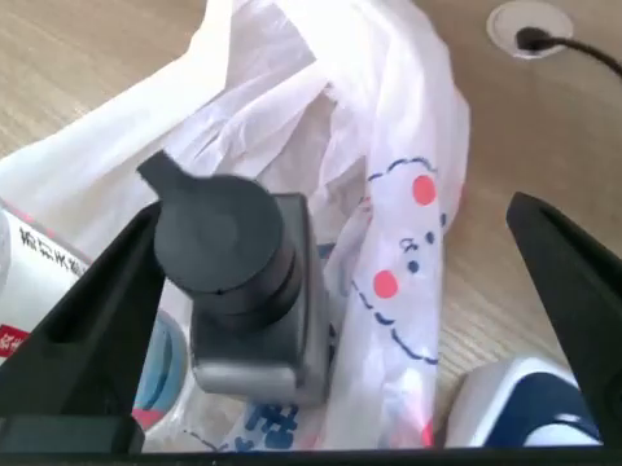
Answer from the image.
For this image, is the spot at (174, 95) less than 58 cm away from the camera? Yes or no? Yes.
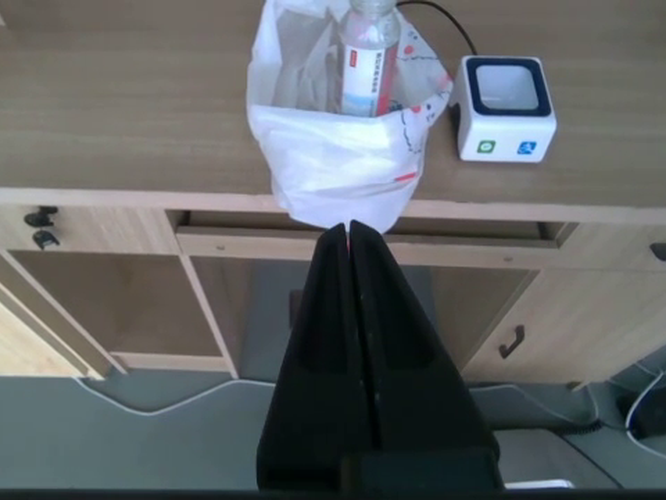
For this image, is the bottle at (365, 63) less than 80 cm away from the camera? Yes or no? Yes.
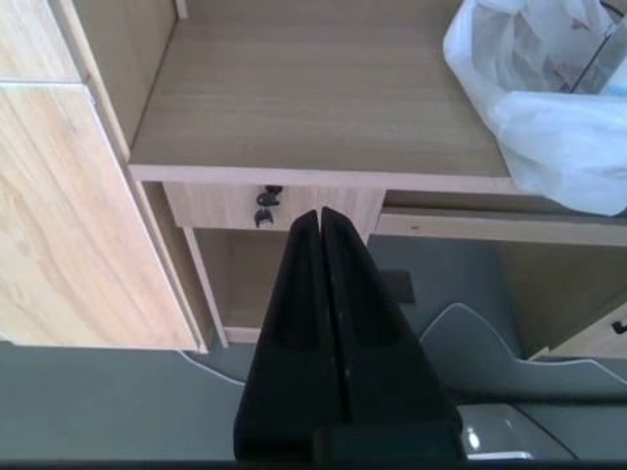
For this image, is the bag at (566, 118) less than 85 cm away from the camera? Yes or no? Yes.
